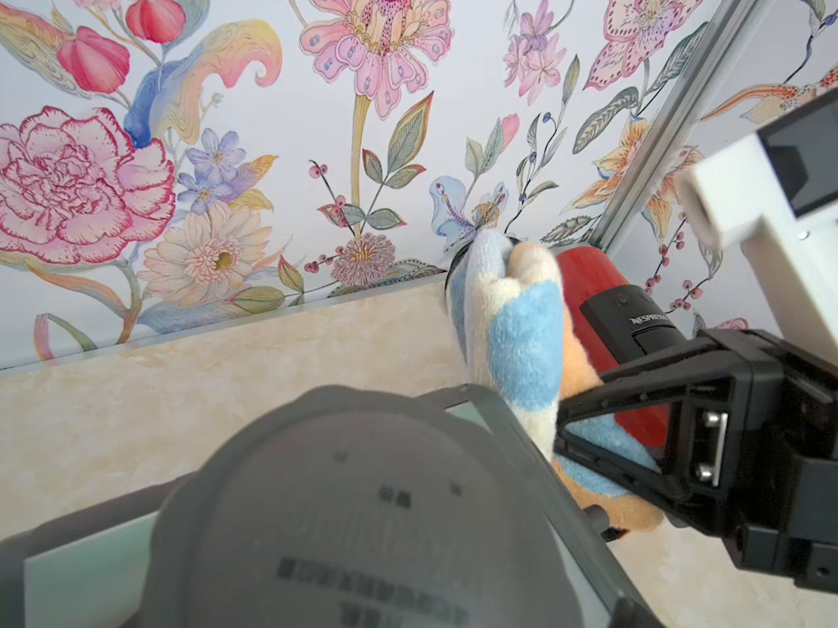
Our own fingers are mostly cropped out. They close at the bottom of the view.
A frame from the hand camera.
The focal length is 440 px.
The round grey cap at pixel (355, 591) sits 4.2 centimetres from the gripper's fingertips.
